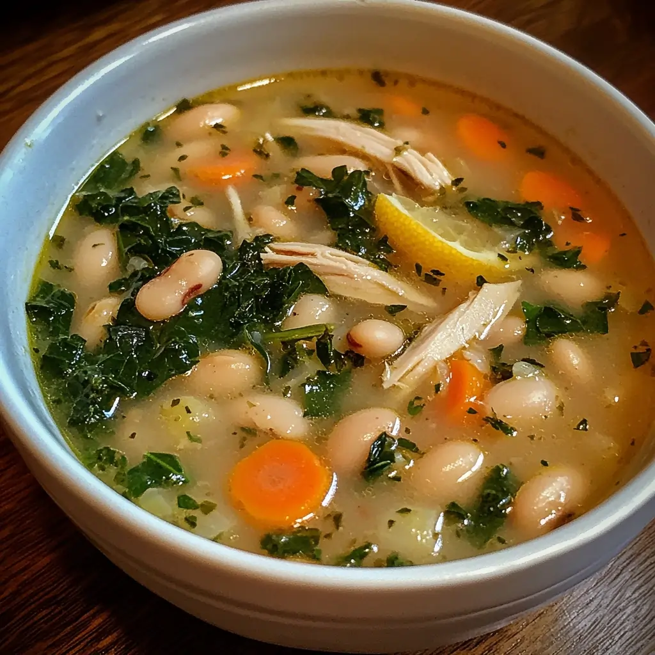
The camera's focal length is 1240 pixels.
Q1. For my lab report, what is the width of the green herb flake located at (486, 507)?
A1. About 0.012 metres

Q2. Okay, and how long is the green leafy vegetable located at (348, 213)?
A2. About 0.032 metres

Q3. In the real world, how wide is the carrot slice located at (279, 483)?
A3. About 0.021 metres

